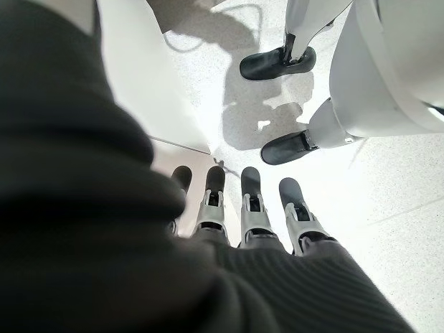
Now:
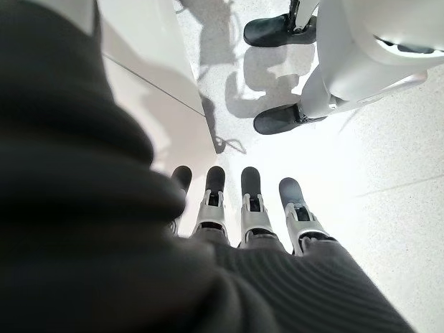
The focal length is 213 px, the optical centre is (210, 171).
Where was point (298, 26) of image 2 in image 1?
[293, 58]
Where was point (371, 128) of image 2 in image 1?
[384, 148]
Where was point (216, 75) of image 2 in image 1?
[216, 111]
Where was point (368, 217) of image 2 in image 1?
[398, 242]
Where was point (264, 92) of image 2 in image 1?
[267, 123]
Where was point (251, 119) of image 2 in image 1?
[258, 150]
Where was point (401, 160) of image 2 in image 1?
[421, 177]
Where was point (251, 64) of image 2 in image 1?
[251, 97]
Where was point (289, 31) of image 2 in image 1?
[285, 63]
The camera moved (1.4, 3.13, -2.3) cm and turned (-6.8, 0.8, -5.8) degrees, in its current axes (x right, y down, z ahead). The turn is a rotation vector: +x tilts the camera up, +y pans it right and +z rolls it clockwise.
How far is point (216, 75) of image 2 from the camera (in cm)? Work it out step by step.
In image 1: (216, 111)
Lens distortion: small
Without the rotation = (216, 111) rotated by (6.8, -0.8, 5.8) degrees = (221, 84)
Disparity in y = 84 - 75 = 9 px, too small to triangulate
Depth ≈ 57.1 cm
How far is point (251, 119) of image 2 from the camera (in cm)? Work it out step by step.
In image 1: (258, 150)
Lens distortion: small
Without the rotation = (258, 150) rotated by (6.8, -0.8, 5.8) degrees = (259, 129)
Disparity in y = 129 - 119 = 10 px
Pixels from centre = 129 - 171 = -42 px
Depth = (focal length × move down - pixels from centre × move ahead) / disparity = (213 × 3.13 - (-42) × (-2.3)) / 10 = (666.69 - 96.6) / 10 = 570.09 / 10 = 57.0 cm
